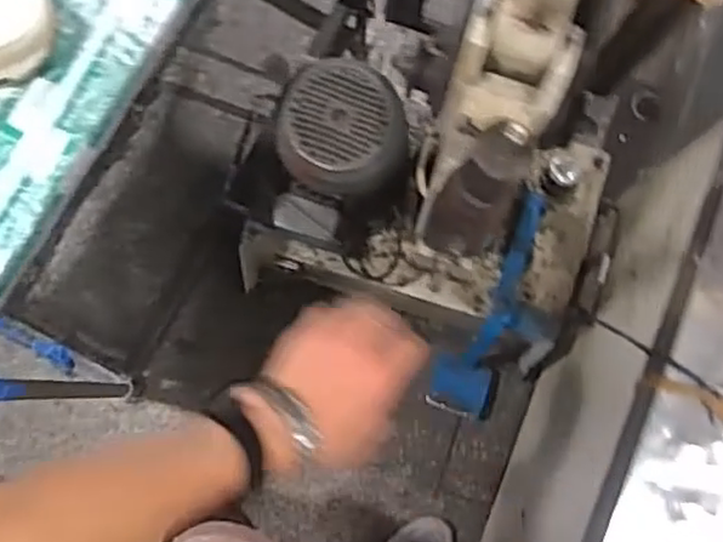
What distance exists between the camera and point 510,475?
4.240ft

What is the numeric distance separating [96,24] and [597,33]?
486mm

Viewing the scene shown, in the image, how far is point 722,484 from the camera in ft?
2.20

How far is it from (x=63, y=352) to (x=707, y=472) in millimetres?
1032

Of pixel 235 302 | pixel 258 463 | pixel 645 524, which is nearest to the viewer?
pixel 258 463

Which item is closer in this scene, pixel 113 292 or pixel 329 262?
pixel 329 262

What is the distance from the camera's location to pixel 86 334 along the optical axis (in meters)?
1.42

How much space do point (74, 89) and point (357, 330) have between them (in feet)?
1.20

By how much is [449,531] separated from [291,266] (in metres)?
0.54

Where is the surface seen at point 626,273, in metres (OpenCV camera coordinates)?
(0.390, 0.004, 1.098)

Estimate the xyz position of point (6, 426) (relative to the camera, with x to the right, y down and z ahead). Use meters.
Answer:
(-0.626, 0.278, 1.382)

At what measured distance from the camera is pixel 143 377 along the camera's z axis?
139.3 cm

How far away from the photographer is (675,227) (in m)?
0.97

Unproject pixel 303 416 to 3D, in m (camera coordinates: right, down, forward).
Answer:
(-0.038, 0.098, 0.507)

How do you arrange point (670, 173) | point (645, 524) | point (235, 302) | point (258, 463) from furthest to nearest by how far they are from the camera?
point (235, 302)
point (670, 173)
point (645, 524)
point (258, 463)

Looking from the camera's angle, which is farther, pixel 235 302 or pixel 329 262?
pixel 235 302

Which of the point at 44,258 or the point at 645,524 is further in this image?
the point at 44,258

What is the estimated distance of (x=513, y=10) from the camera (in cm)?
64.9

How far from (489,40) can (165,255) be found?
971mm

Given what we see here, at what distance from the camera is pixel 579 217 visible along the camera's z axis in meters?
1.18

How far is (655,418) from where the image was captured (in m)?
0.68

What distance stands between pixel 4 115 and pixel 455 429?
92.6 centimetres

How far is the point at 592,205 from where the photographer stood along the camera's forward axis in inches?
47.24
